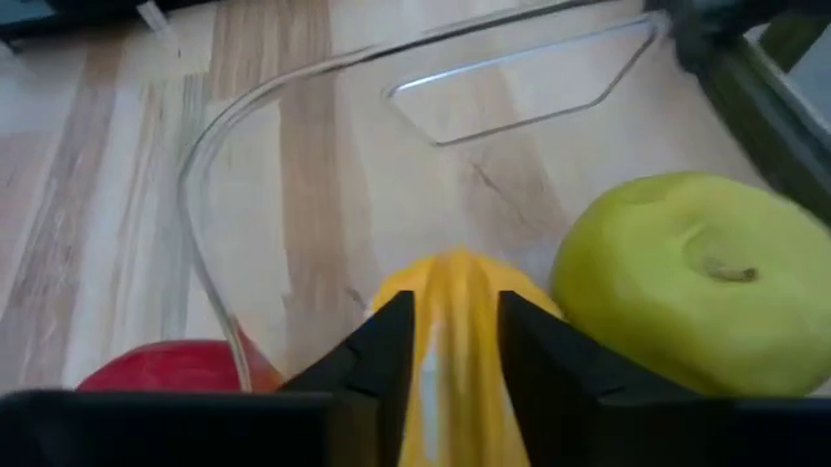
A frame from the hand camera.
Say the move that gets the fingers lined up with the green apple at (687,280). right by 6.2 cm; up by 0.5 cm
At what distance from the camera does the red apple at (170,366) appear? 12.0 cm
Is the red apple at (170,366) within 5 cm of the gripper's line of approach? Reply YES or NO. NO
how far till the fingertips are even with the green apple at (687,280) 0.6 cm
